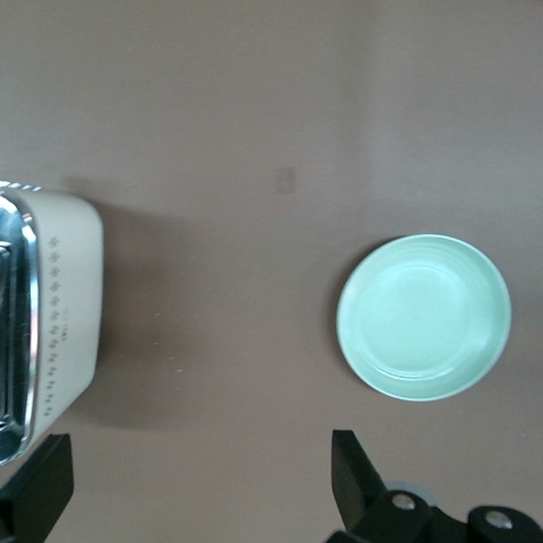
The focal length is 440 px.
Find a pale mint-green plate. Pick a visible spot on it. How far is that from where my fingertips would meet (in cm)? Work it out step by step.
Where the fingertips would meet: pixel (204, 442), depth ≈ 16.4 cm
Pale mint-green plate: pixel (423, 313), depth ≈ 52.1 cm
Ahead = object depth - fingertip depth = 52.1 - 16.4 = 35.7 cm
Right of the fingertips ≈ 23.9 cm
Down from the fingertips ≈ -1.8 cm
Straight-line distance = √(ahead² + right² + down²) = √(35.7² + 23.9² + (-1.8)²) = 43.0 cm
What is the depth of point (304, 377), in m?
0.544
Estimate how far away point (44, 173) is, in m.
0.521
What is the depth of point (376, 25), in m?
0.490
